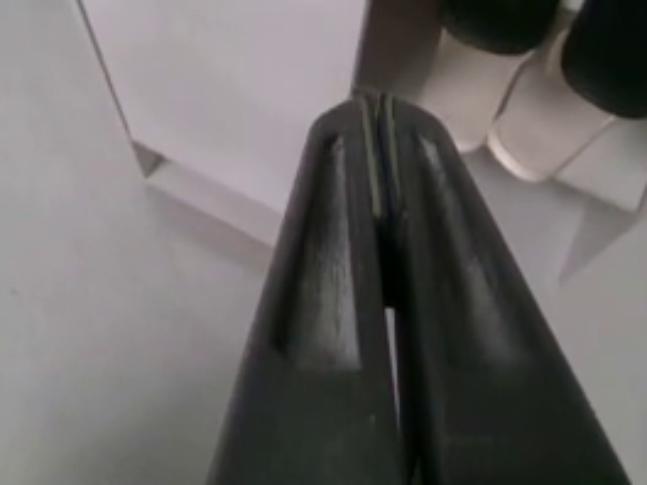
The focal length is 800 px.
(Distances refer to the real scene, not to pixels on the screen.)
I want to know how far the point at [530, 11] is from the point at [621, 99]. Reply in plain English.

About 0.084 m apart.

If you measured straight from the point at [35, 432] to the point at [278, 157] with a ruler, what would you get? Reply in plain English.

approx 0.514 m

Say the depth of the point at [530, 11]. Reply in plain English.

Looks like 0.512 m.

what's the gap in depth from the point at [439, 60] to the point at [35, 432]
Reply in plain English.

By about 0.321 m.

